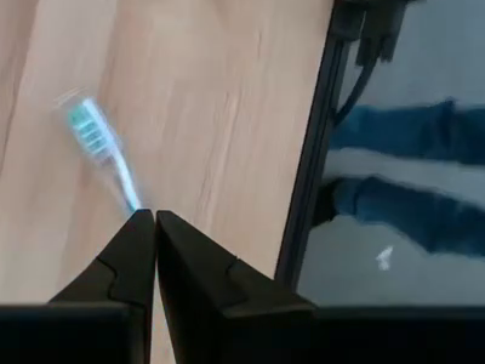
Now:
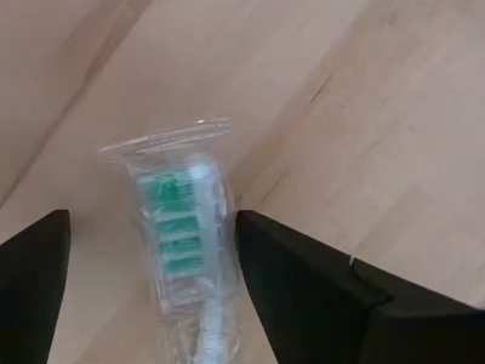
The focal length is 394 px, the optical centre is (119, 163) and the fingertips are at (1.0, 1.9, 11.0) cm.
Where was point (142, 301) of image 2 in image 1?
[84, 183]
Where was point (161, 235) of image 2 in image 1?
[82, 134]
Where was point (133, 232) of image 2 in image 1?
[66, 149]
